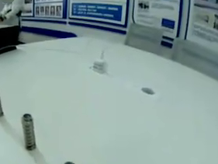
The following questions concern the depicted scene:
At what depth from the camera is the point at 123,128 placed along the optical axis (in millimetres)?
285

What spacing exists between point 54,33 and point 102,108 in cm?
317.0

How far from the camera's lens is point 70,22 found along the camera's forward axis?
279.3 cm

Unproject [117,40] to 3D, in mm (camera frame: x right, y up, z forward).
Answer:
(149, 611, 2408)

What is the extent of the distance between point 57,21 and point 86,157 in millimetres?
3193

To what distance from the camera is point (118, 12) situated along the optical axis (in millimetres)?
2238

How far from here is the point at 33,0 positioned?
10.381 feet

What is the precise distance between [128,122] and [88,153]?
0.11 metres

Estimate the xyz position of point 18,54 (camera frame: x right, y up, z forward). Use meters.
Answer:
(-0.371, 0.126, 0.604)

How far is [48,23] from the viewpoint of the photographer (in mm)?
3128

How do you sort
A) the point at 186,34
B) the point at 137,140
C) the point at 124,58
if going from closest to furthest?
the point at 137,140 < the point at 124,58 < the point at 186,34

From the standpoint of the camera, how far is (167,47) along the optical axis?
2009mm

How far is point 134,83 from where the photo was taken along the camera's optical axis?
0.49 metres

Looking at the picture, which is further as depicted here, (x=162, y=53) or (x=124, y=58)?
(x=162, y=53)

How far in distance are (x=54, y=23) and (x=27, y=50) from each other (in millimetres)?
2684

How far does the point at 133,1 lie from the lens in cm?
206.9

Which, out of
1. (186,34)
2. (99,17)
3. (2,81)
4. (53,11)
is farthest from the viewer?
(53,11)

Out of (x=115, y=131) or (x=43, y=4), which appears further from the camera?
(x=43, y=4)

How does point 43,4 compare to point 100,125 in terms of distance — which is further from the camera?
point 43,4

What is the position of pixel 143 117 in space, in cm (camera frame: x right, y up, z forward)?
(7.5, -7.1, 32.9)

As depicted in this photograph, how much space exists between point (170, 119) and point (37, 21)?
12.215ft

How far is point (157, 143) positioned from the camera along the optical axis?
0.26 metres

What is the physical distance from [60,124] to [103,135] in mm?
75
